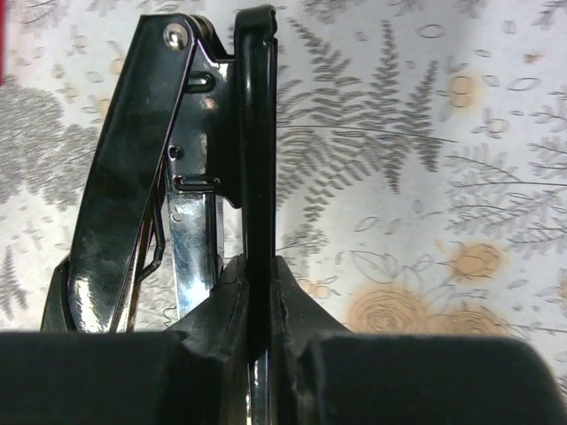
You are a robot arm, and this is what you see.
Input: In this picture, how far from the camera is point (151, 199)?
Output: 108 mm
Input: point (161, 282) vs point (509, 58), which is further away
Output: point (161, 282)
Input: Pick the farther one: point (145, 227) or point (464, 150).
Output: point (464, 150)
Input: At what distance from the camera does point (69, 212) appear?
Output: 237 mm
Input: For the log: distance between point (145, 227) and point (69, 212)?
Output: 156 mm
